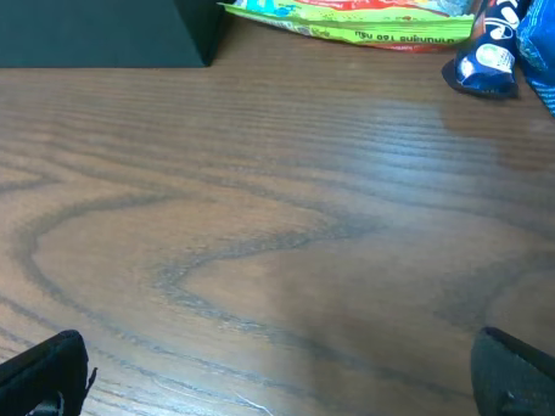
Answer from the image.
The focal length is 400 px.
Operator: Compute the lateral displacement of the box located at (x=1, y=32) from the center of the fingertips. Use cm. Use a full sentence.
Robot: Relative to the jaws, the side-to-side position of the box is 18.6 cm to the left.
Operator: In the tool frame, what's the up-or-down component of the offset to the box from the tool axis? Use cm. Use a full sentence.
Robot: For the arm to point straight at the box, its up/down shift in the gripper's own frame is 7.5 cm up.
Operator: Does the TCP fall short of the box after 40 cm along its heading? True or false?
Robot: false
